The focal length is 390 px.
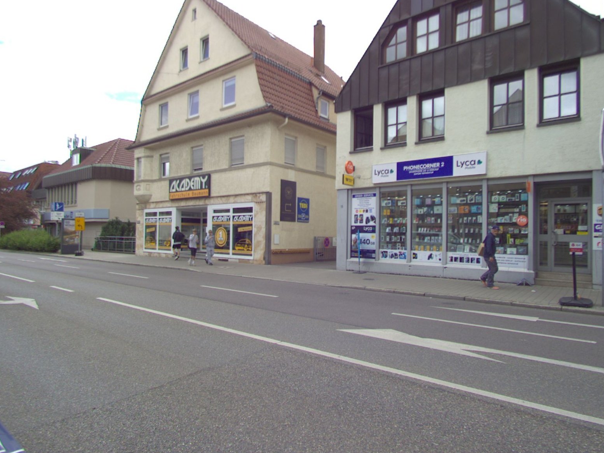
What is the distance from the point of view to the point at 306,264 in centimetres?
1959

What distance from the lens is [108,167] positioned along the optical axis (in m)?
37.9

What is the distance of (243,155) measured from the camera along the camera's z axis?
19.8 metres

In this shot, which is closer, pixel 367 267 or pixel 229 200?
pixel 367 267

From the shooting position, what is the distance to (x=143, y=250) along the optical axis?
25.4 meters

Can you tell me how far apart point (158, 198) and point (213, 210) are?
5.58 metres

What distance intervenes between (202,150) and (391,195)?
11.6 m

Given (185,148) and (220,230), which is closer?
(220,230)

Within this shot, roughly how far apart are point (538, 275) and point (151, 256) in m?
21.2

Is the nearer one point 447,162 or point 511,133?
point 511,133

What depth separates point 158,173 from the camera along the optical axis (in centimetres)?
2460

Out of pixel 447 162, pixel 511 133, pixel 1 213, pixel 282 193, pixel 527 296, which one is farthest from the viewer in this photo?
pixel 1 213

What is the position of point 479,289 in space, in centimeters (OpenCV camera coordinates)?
(483, 167, 1070)

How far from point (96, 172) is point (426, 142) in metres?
34.4

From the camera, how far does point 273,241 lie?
18467 mm

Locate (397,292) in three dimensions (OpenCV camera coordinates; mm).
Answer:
(2534, 1700, 10424)

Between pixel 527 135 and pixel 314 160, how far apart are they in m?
11.2

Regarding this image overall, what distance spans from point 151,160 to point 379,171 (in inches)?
652

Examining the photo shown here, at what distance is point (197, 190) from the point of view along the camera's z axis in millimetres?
21590

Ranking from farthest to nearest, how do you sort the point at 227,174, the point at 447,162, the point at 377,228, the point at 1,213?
the point at 1,213 > the point at 227,174 > the point at 377,228 > the point at 447,162

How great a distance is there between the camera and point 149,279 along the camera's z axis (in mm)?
13237

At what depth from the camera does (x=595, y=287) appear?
10.5 m

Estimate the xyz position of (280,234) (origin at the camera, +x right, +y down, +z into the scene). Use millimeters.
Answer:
(-1069, 392, 18823)
